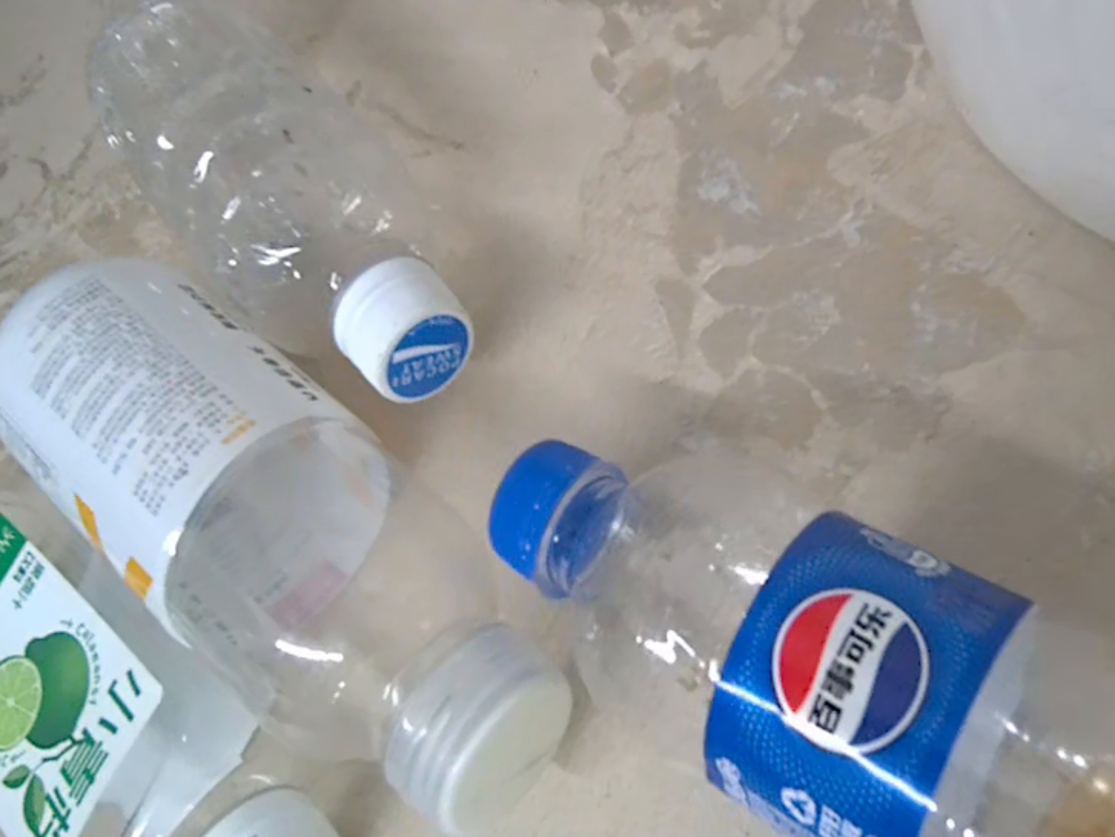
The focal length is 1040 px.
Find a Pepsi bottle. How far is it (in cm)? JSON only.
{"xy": [988, 764], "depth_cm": 16.6}
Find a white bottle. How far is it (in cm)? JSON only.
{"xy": [272, 175], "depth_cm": 27.6}
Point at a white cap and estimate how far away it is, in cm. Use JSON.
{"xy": [404, 329], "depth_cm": 26.2}
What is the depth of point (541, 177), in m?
0.318
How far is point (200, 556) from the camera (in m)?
0.239
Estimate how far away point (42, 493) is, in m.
0.296
